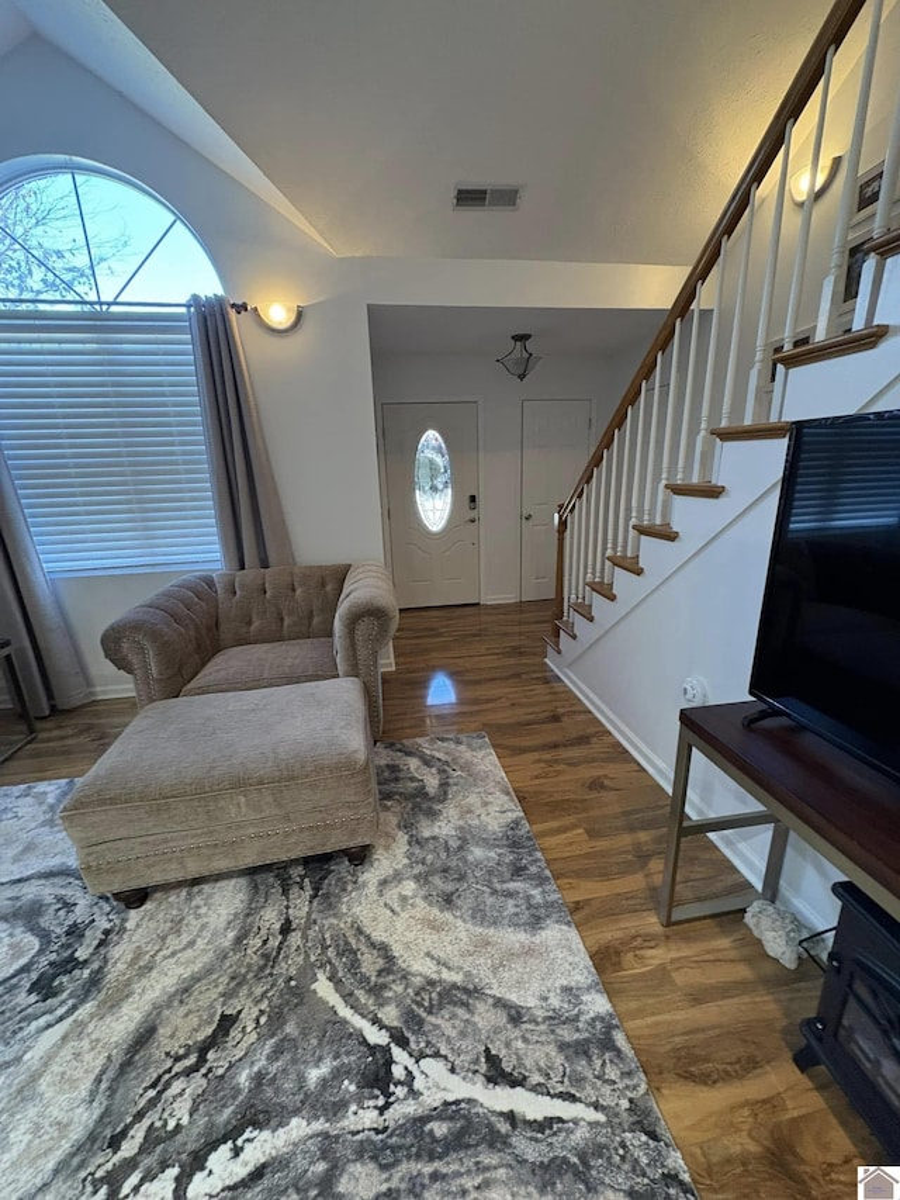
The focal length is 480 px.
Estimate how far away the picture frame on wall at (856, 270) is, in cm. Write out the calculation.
Opposite edges: (861, 240), (851, 301)
Actual size ≈ 26.7 cm
Apparent size = √((861 − 851)² + (301 − 240)²) = 62 px
Distance = focal length × actual size ÷ apparent size = 480 × 26.7 ÷ 62 = 206.7 cm
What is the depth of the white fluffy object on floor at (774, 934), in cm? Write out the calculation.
Opposite edges: (748, 905), (799, 964)
Actual size ≈ 21.8 cm
Apparent size = √((799 − 748)² + (964 − 905)²) = 78 px
Distance = focal length × actual size ÷ apparent size = 480 × 21.8 ÷ 78 = 134.2 cm
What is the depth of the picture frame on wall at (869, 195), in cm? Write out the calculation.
Opposite edges: (881, 163), (856, 220)
Actual size ≈ 26.9 cm
Apparent size = √((881 − 856)² + (220 − 163)²) = 62 px
Distance = focal length × actual size ÷ apparent size = 480 × 26.9 ÷ 62 = 208.3 cm
